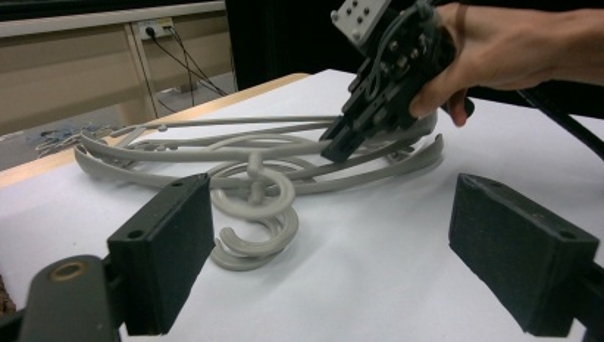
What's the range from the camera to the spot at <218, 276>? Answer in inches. 9.4 inches
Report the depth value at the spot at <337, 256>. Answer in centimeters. 25.2 centimeters
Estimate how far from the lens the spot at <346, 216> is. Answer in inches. 11.4 inches
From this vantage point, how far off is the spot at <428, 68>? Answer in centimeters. 24.0 centimeters
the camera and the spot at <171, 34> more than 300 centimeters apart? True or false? false
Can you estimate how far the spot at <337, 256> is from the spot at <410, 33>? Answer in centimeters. 17.8 centimeters
